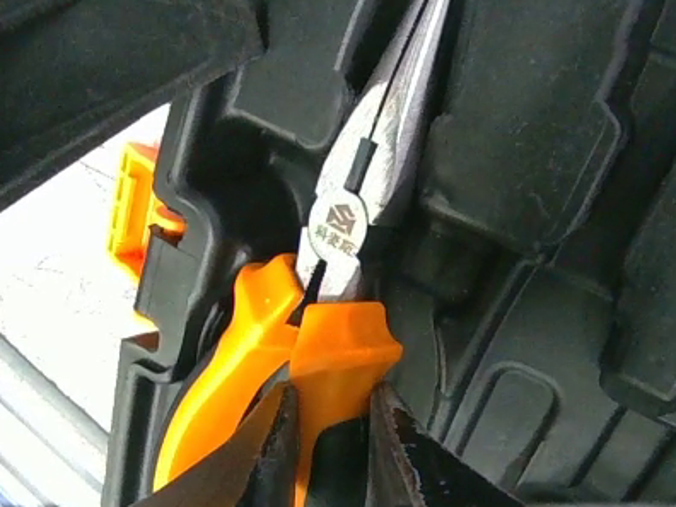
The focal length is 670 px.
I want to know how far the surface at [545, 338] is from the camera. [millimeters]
147 mm

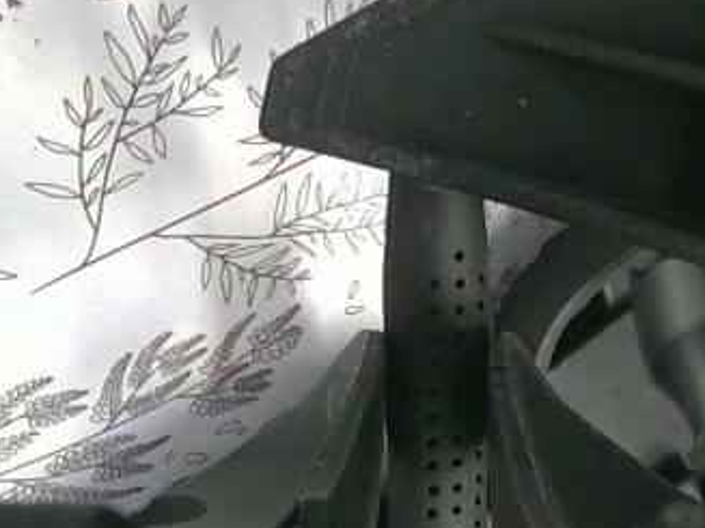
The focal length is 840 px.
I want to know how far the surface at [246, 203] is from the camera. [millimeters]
187 mm

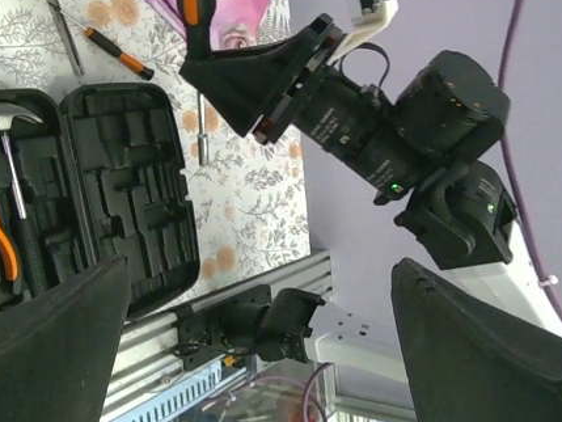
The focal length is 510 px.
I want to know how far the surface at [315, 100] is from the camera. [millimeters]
385 mm

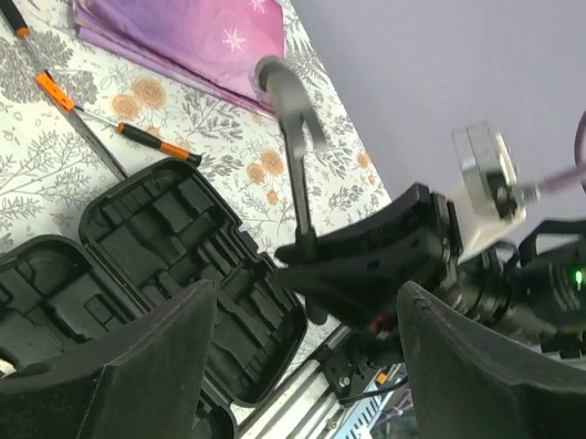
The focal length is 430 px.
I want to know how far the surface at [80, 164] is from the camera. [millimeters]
423 mm

